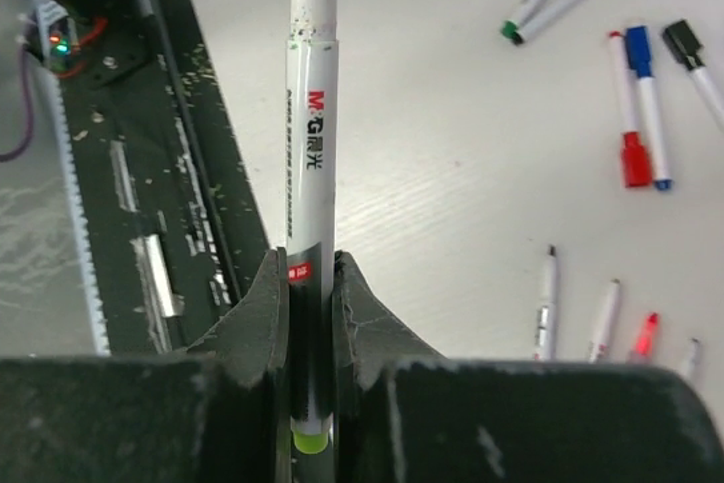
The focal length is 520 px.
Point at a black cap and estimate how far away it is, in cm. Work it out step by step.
Location: (678, 35)
Endpoints: (670, 24), (698, 67)
Apparent span = √((698 - 670)² + (67 - 24)²) = 51 px
Physical span ≈ 3.2 cm
Distance from the camera = focal length × physical span / apparent span = 520 × 3.2 / 51 = 32.6 cm
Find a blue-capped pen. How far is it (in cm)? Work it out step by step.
Location: (639, 55)
Endpoints: (634, 27), (666, 190)
Apparent span = √((666 - 634)² + (190 - 27)²) = 166 px
Physical span ≈ 10.7 cm
Distance from the camera = focal length × physical span / apparent span = 520 × 10.7 / 166 = 33.5 cm
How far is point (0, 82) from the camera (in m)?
0.534
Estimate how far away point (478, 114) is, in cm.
36.3
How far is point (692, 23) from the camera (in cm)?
32.9
